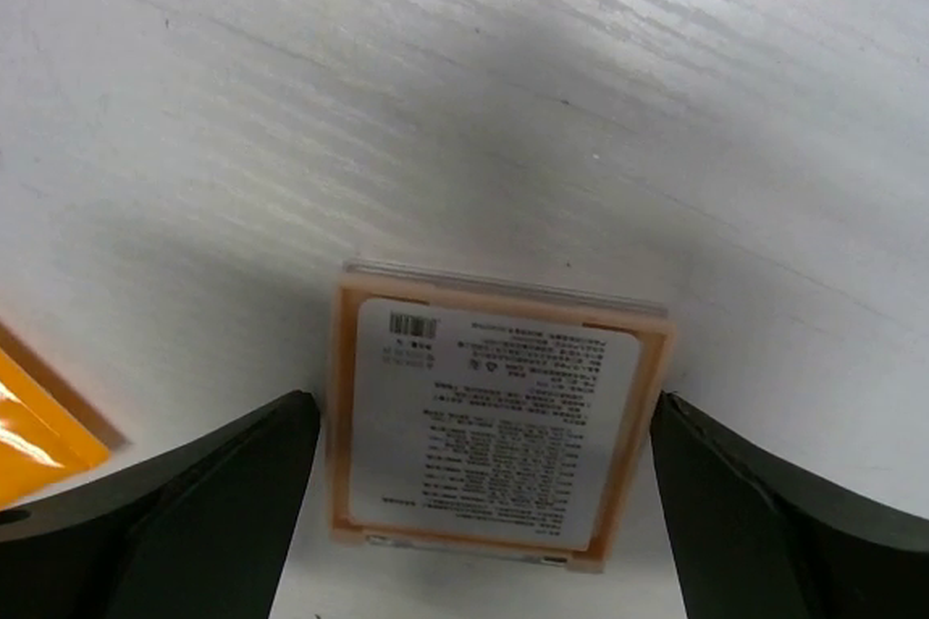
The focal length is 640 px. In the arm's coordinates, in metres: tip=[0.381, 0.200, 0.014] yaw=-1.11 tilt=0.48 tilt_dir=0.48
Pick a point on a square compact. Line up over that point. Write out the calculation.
Square compact: at (493, 425)
Spot straight below the gripper: (482, 408)
Offset right in the image ≈ 0.003 m
Offset up in the image ≈ 0.001 m
Image right, in the arm's axes = (cos(yaw), sin(yaw)) = (cos(-1.11), sin(-1.11)) = (0.445, -0.896)
Image up, in the arm's axes = (-sin(yaw), cos(yaw)) = (0.896, 0.445)
Move = offset right × image right + offset up × image up = 0.003 × (0.445, -0.896) + 0.001 × (0.896, 0.445) = (0.002, -0.002) m
New position = tip + move = (0.381, 0.200) + (0.002, -0.002) = (0.383, 0.198) m
Distance to move = √(0.002² + (-0.002)²) = 0.003 m
Lined up to begin with (within 0.02 m)? 0.003 < 0.02, so yes
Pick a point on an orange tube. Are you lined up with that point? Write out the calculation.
Orange tube: at (33, 417)
Spot straight below the gripper: (482, 408)
Offset right in the image ≈ -0.101 m
Offset up in the image ≈ 0.001 m
Image right, in the arm's axes = (cos(yaw), sin(yaw)) = (cos(-1.11), sin(-1.11)) = (0.445, -0.896)
Image up, in the arm's axes = (-sin(yaw), cos(yaw)) = (0.896, 0.445)
Move = offset right × image right + offset up × image up = -0.101 × (0.445, -0.896) + 0.001 × (0.896, 0.445) = (-0.044, 0.091) m
New position = tip + move = (0.381, 0.200) + (-0.044, 0.091) = (0.337, 0.291) m
Distance to move = √((-0.044)² + 0.091²) = 0.101 m
Lined up (within 0.02 m)? 0.101 ≥ 0.02, so no
